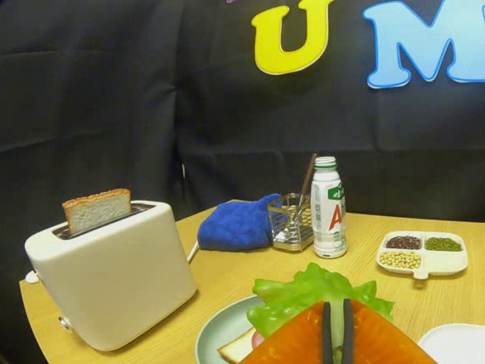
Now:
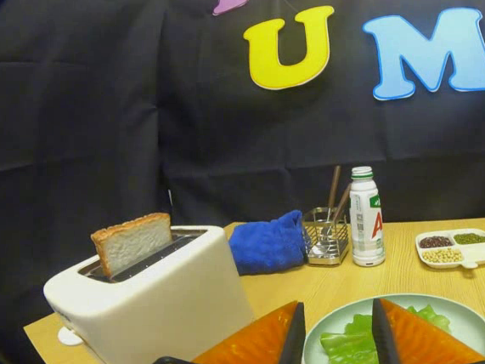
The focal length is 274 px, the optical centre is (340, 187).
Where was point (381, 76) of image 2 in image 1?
[377, 64]
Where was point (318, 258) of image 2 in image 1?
[281, 243]
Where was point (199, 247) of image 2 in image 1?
[140, 218]
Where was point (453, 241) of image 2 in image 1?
[422, 244]
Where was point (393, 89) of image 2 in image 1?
[388, 77]
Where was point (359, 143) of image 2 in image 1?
[351, 131]
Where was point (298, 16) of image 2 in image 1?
[301, 3]
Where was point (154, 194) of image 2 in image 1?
[167, 168]
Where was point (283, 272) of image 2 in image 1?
[247, 252]
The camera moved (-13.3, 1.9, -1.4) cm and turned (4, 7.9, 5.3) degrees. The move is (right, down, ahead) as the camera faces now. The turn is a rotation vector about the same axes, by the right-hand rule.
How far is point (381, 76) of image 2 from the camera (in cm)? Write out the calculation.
Same point in image 1: (377, 64)
Lens distortion: too large to triangulate
Depth by eye ~ 66.5 cm
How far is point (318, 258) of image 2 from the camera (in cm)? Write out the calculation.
Same point in image 1: (281, 243)
Lens distortion: too large to triangulate
Depth by eye ~ 51.3 cm
